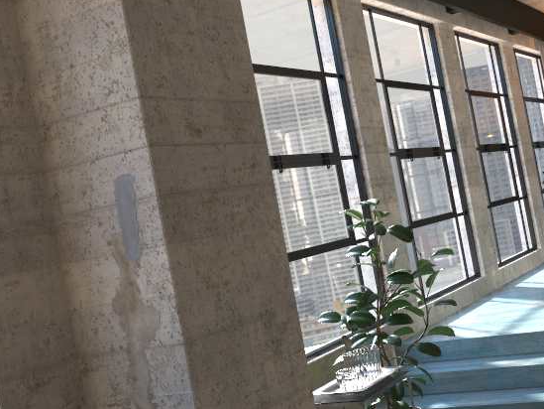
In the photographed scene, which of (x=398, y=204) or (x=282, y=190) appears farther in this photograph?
(x=398, y=204)

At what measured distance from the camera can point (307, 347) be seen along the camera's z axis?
558cm

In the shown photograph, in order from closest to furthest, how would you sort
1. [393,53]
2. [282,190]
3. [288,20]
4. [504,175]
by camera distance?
[282,190]
[288,20]
[393,53]
[504,175]

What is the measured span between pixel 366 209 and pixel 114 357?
3.28 m

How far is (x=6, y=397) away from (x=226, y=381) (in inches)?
34.4

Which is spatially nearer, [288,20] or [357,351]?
[357,351]

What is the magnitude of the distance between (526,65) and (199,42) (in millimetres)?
8601

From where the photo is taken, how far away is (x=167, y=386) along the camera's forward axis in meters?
3.58

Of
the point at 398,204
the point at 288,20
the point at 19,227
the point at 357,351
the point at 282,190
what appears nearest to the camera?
the point at 19,227

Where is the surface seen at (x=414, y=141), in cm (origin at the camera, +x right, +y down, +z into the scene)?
(126, -56, 773)

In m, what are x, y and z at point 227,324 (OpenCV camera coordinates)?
(-0.19, 0.51, 3.79)

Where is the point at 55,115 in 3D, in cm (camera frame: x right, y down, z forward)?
(-92, -38, 378)

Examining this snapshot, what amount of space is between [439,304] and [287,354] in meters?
1.27

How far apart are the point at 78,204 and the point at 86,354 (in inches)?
25.4

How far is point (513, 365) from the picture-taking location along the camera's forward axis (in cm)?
570

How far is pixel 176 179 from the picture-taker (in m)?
3.66

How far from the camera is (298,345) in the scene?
425cm

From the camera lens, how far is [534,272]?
31.3 ft

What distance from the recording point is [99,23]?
11.9ft

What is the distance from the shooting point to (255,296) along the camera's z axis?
400 cm

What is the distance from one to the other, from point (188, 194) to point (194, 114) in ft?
1.22

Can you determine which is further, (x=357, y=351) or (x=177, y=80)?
(x=357, y=351)

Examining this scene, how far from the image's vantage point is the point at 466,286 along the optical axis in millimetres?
8011
